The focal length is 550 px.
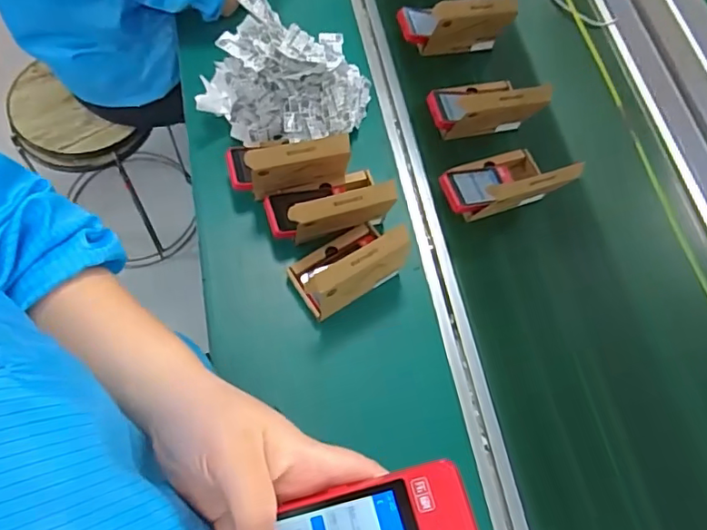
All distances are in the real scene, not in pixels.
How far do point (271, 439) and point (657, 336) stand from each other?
2.628 ft

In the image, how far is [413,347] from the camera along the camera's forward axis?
0.74 metres

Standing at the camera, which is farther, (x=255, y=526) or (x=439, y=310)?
(x=439, y=310)

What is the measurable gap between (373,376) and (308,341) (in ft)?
0.31

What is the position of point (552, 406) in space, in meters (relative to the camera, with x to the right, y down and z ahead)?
(0.337, 0.239, 0.933)

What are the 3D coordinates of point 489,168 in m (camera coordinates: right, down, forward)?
(0.207, -0.147, 0.841)

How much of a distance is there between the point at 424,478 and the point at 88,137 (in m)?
1.15

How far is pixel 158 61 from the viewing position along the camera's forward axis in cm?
101.3

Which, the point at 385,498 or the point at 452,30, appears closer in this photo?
the point at 385,498

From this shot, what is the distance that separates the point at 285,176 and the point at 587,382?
0.60 meters

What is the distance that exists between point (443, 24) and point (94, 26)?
1.910ft

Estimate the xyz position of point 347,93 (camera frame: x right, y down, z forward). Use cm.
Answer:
(-0.8, -24.7, 79.2)

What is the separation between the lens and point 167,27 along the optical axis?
3.158ft

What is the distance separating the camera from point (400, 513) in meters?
0.27

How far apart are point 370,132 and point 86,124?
0.69 metres

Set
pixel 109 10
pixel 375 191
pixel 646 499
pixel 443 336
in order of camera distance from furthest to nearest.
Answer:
pixel 109 10
pixel 646 499
pixel 443 336
pixel 375 191

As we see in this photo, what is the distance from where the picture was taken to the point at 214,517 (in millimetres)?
304

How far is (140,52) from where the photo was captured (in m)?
0.99

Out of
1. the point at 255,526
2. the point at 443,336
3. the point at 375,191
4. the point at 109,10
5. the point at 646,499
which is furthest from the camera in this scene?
the point at 109,10

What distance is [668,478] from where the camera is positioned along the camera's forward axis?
819 millimetres

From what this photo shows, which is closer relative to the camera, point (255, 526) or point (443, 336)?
point (255, 526)

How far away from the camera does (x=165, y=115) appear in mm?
1141

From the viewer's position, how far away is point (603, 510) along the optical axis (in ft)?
2.75
